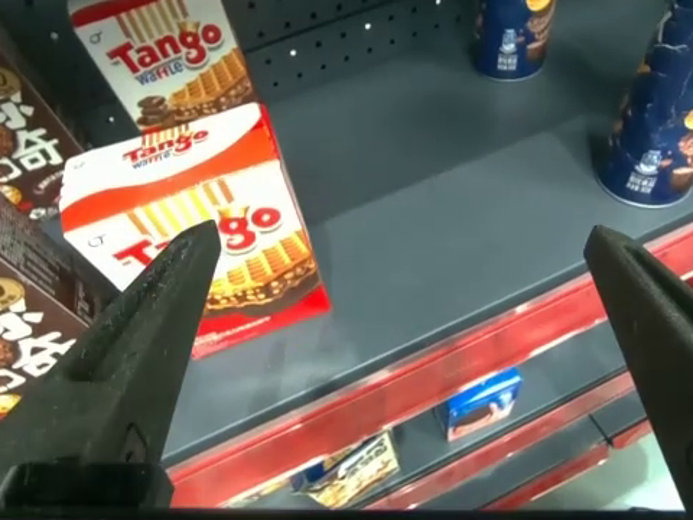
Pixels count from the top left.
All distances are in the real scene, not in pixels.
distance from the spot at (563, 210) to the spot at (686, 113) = 0.10 m
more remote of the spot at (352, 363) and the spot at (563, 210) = the spot at (563, 210)
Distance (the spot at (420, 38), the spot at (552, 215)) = 0.24 m
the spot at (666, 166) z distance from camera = 0.31 m
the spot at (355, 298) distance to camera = 0.33 m
